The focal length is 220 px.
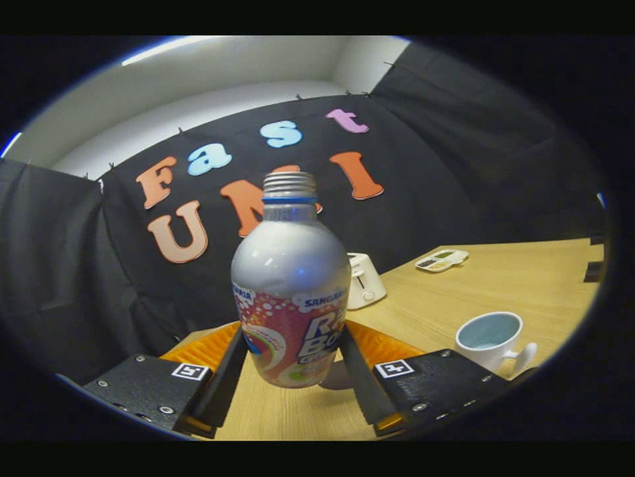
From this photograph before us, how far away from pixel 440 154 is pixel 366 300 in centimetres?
78.5

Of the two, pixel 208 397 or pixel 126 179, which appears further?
pixel 126 179

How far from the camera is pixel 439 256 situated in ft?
1.95

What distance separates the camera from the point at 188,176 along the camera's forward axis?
817 millimetres

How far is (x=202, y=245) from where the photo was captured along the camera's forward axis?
80.5 centimetres

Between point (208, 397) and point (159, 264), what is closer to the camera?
point (208, 397)

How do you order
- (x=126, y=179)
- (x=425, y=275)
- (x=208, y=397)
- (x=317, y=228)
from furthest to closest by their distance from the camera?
(x=126, y=179), (x=425, y=275), (x=317, y=228), (x=208, y=397)

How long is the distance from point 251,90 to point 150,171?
78.8 centimetres

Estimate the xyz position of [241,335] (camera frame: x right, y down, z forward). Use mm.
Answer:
(-45, 69, 115)

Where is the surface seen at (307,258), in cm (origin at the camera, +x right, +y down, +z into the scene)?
(-0.4, 1.0, 9.4)

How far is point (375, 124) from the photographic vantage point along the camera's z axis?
84.3 cm

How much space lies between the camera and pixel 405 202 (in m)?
0.81

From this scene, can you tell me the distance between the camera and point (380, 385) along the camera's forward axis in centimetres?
6.4

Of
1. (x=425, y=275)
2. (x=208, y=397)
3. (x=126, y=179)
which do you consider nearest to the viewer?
(x=208, y=397)

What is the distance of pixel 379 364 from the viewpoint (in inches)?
2.98

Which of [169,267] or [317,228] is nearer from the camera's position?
[317,228]

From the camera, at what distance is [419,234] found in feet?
2.65

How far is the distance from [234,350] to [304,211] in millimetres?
92

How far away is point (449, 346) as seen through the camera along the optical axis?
22.5 centimetres

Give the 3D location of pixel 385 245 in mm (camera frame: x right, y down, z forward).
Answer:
(265, 28, 806)

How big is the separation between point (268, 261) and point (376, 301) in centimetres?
49.5

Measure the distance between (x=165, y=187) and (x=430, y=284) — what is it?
1109 mm

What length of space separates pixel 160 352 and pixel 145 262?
506mm
